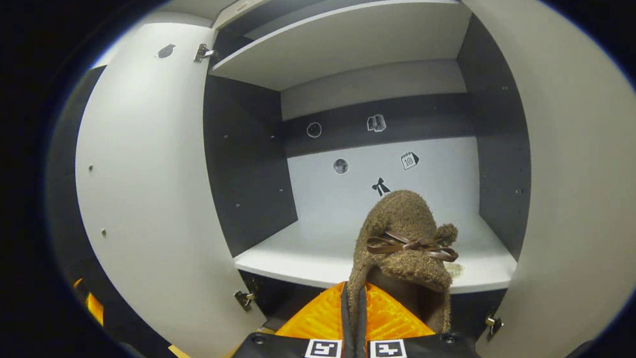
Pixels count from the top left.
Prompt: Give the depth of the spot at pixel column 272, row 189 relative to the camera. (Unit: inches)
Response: Its depth is about 20.1 inches.

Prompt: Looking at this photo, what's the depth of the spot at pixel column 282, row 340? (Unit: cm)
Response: Its depth is about 6.0 centimetres.

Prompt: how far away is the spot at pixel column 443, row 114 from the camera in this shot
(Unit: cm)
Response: 38.0 centimetres from the camera.

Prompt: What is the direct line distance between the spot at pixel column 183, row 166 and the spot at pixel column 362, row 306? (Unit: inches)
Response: roughly 13.6 inches

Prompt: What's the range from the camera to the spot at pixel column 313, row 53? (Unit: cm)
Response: Roughly 35.4 centimetres.

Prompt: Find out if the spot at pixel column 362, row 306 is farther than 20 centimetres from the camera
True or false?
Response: false

